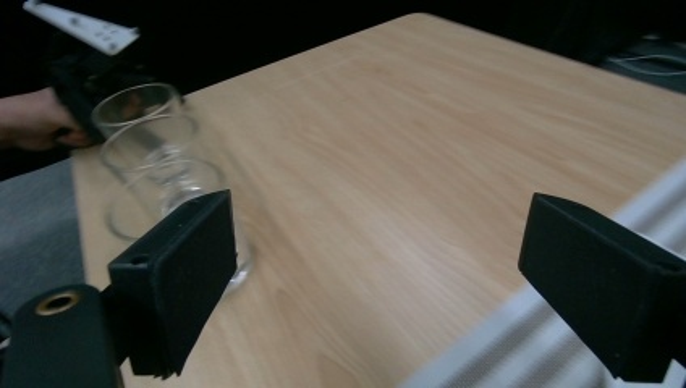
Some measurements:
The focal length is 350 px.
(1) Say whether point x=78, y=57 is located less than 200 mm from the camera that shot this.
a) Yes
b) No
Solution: b) No
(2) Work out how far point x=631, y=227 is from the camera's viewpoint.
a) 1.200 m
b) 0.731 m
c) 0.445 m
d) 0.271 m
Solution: d) 0.271 m
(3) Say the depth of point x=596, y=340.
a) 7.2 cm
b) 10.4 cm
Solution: a) 7.2 cm
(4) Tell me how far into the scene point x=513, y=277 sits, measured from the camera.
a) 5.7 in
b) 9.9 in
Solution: b) 9.9 in
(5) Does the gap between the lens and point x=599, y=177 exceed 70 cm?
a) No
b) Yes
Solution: a) No
